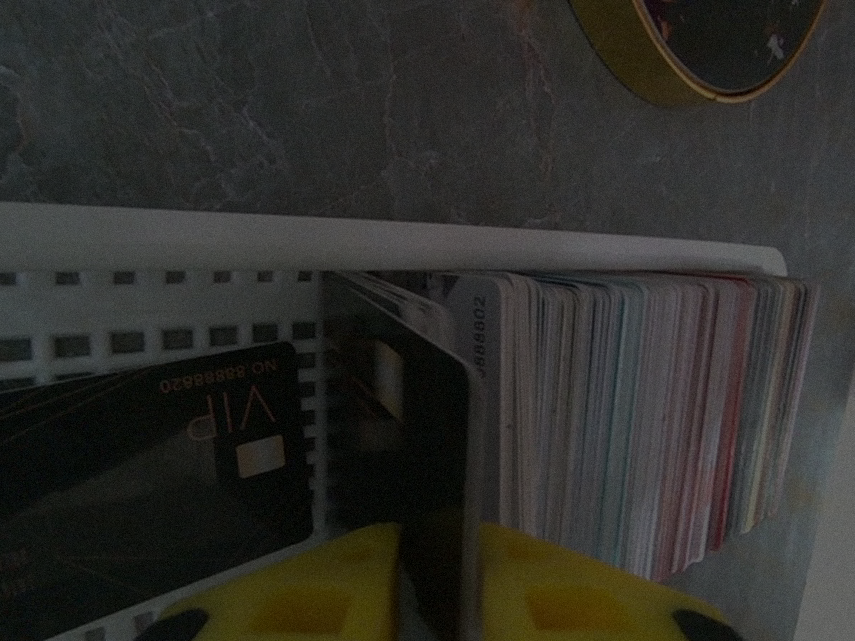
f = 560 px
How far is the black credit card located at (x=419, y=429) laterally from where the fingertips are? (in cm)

left: 0.3 cm

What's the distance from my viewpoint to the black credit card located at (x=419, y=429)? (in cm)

8.4 cm

